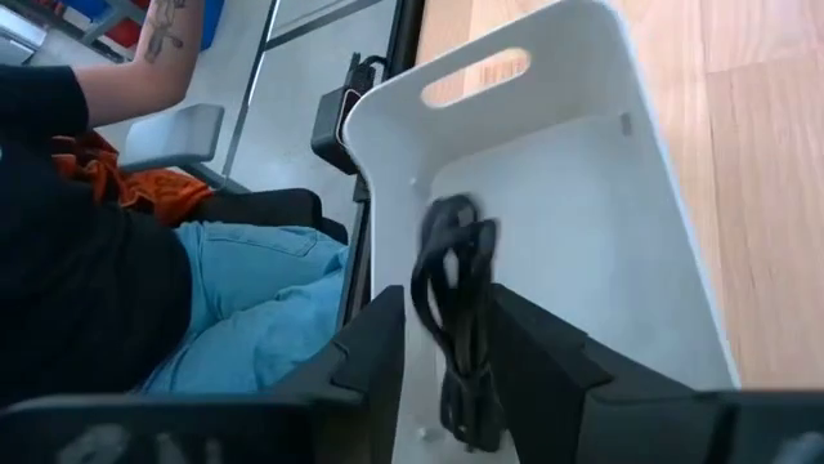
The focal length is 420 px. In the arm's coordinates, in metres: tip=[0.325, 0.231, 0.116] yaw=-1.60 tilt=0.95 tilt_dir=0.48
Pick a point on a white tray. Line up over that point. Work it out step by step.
White tray: pixel (605, 193)
Spot straight below the gripper: (469, 311)
Gap right in the image ≈ 0.029 m
Gap up in the image ≈ 0.079 m
Image right, in the arm's axes = (cos(yaw), sin(yaw)) = (cos(-1.60), sin(-1.60)) = (-0.029, -1.000)
Image up, in the arm's axes = (-sin(yaw), cos(yaw)) = (1.000, -0.029)
Move = gap right · image right + gap up · image up = 0.029 · (-0.029, -1.000) + 0.079 · (1.000, -0.029) = (0.078, -0.031) m
Goal = tip + move = (0.325, 0.231) + (0.078, -0.031) = (0.403, 0.200) m
Length of the move = √(0.078² + (-0.031)²) = 0.084 m
Lined up before the move (within 0.02 m)? 0.084 ≥ 0.02, so no
